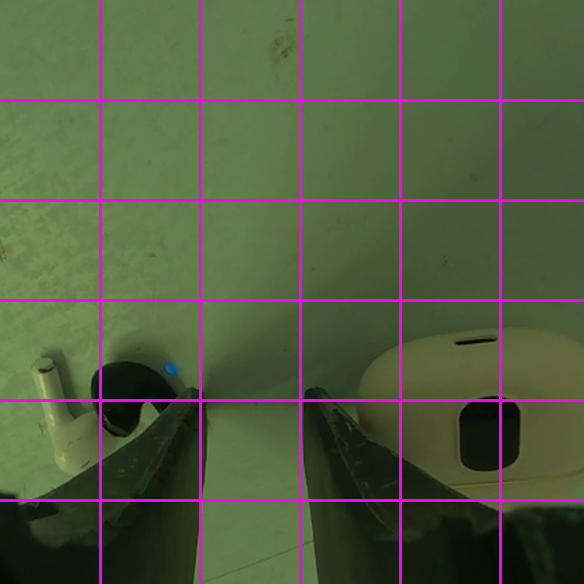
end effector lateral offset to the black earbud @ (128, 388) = left: 0.031 m
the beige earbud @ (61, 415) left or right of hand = left
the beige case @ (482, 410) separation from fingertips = 0.056 m
